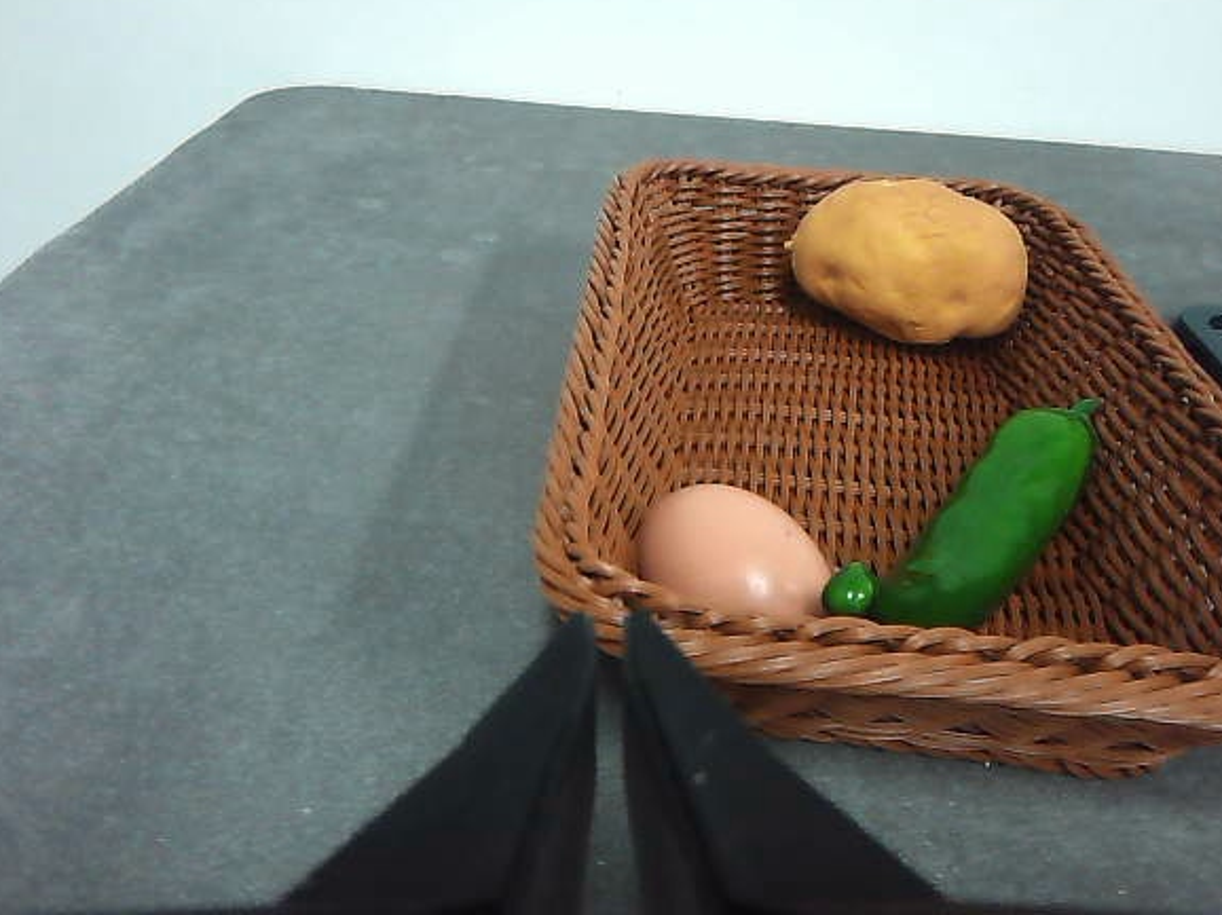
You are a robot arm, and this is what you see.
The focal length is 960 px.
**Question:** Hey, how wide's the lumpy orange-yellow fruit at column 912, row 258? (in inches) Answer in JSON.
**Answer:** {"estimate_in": 2.5}

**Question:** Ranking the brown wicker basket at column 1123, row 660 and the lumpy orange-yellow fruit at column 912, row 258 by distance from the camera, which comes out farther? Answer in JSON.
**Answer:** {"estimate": "lumpy orange-yellow fruit"}

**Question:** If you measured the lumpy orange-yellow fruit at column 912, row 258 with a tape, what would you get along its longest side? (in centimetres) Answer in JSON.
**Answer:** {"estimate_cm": 9.2}

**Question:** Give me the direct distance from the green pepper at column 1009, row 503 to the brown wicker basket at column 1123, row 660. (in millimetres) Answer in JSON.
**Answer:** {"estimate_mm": 85}

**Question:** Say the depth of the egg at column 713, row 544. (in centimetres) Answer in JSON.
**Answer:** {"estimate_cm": 24.3}

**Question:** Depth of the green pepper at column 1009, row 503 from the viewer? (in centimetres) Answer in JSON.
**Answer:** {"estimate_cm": 27.7}

